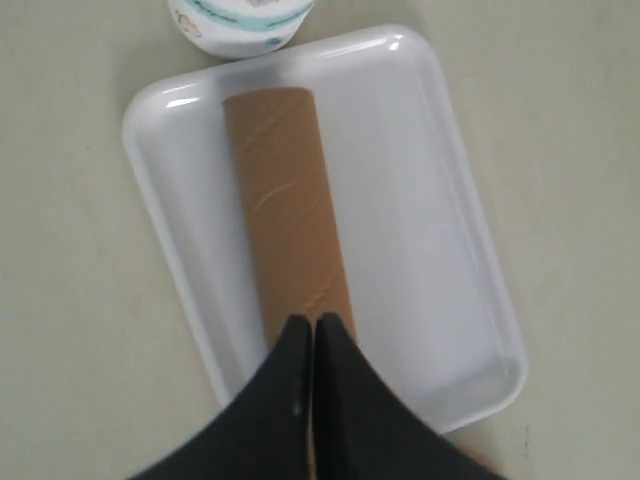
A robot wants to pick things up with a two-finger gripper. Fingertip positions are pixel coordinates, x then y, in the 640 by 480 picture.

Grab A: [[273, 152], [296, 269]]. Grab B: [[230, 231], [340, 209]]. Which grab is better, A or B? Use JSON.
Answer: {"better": "B", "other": "too_narrow"}

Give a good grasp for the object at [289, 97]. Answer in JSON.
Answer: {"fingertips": [[224, 226], [343, 204]]}

